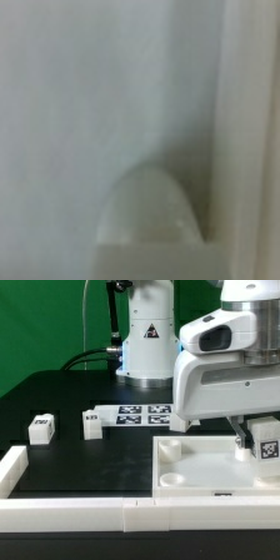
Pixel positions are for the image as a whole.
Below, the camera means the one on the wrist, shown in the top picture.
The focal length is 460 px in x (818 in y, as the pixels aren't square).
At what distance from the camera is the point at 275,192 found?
0.402 ft

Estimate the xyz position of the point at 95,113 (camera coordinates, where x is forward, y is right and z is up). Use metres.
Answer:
(0.141, -0.013, 0.005)

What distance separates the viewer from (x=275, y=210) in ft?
0.404

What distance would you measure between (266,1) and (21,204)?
78 millimetres

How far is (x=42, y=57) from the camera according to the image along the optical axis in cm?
13.7

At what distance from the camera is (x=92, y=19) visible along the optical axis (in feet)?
0.449

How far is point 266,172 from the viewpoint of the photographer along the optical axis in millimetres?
122

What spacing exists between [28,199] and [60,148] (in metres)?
0.014

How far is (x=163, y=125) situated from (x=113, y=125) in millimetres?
15

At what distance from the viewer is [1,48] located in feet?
0.443

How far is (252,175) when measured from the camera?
0.401 feet

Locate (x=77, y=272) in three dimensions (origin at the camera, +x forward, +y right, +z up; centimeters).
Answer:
(14.8, -2.0, -2.4)

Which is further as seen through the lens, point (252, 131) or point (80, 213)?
point (80, 213)

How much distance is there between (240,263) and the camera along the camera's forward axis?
0.413 ft

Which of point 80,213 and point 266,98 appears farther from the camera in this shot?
point 80,213
